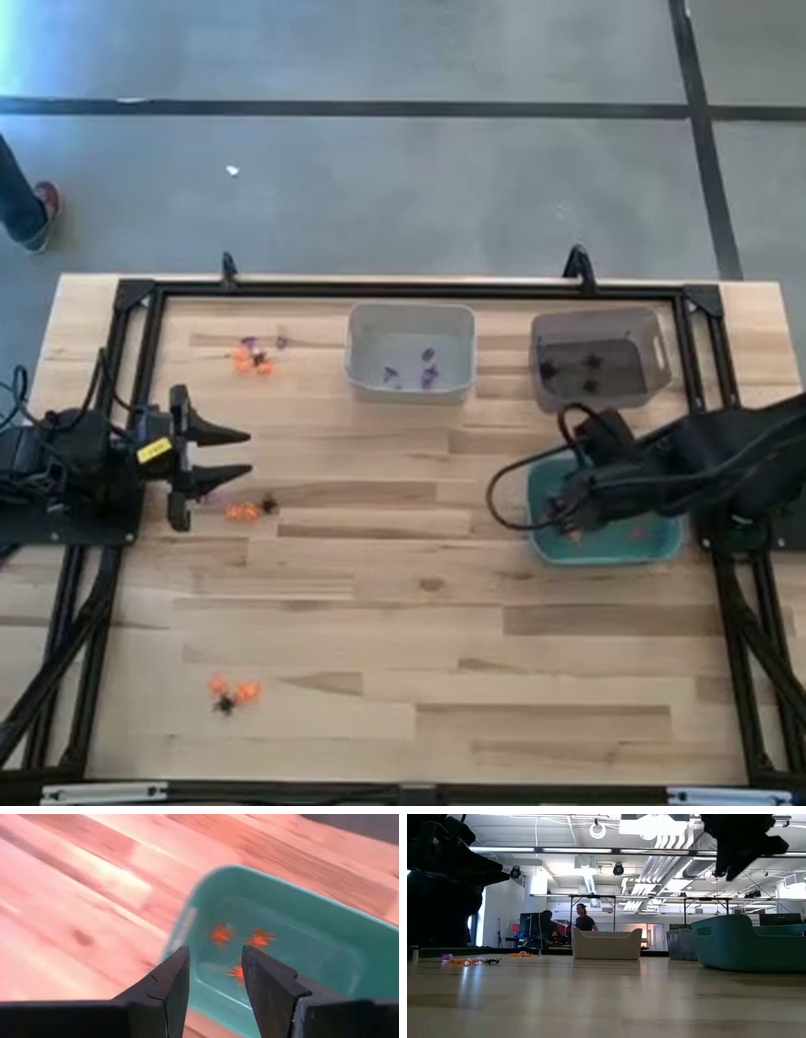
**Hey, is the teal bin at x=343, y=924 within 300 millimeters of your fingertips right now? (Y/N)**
Y

